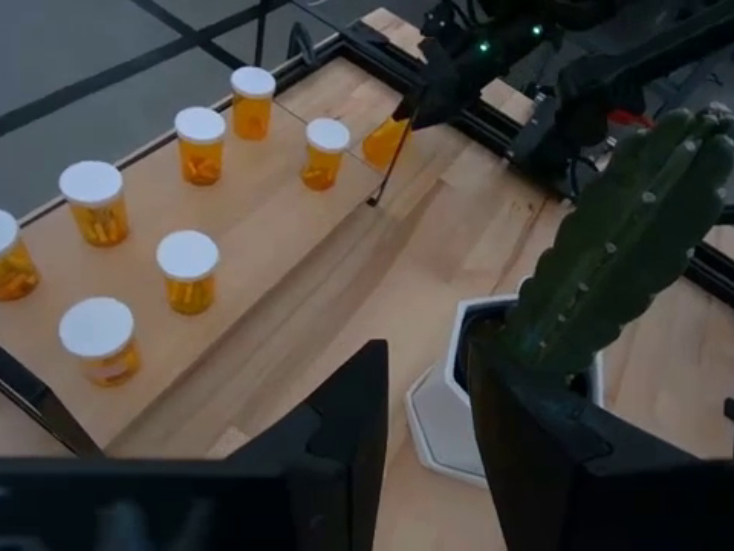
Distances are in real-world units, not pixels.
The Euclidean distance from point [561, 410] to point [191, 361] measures 15.3 in.
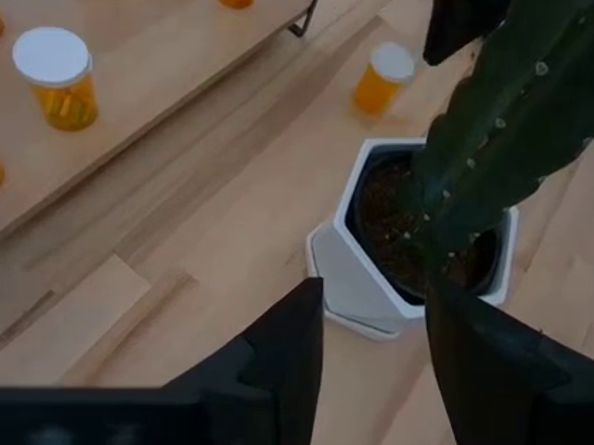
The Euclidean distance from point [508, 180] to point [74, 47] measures 11.5 in.
